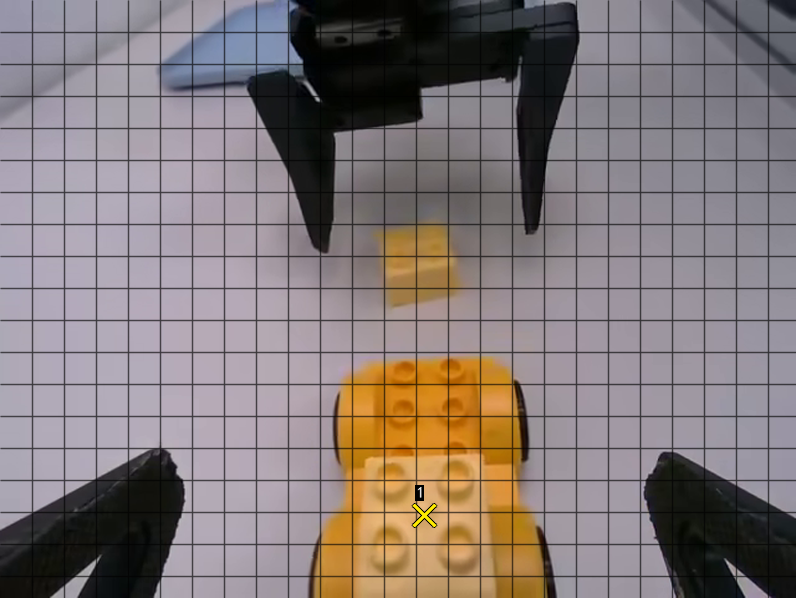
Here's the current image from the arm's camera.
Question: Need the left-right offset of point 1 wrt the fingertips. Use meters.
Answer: Right by 0.003 m

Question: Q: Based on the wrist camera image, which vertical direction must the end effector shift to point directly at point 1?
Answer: Down

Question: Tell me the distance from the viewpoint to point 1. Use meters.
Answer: Approximately 0.117 m

